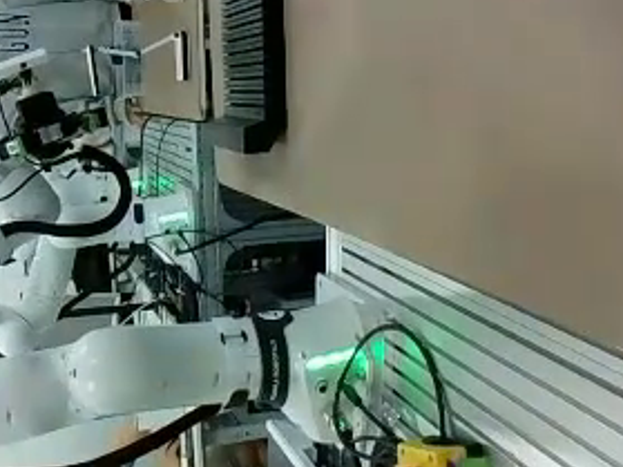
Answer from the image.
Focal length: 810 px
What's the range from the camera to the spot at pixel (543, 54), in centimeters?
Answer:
Close to 44.2 cm.
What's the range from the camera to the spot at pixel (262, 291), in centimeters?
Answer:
Close to 242.2 cm.
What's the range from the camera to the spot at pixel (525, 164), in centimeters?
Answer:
Close to 47.0 cm.
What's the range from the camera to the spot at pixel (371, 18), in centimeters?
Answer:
Close to 65.2 cm.
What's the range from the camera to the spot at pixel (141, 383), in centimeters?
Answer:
Close to 94.7 cm.
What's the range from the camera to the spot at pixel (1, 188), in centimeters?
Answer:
Close to 108.3 cm.
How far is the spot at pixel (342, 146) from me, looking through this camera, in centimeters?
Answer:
Maybe 73.4 cm.
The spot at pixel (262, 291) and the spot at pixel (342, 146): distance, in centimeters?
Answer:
It's about 171.7 cm.
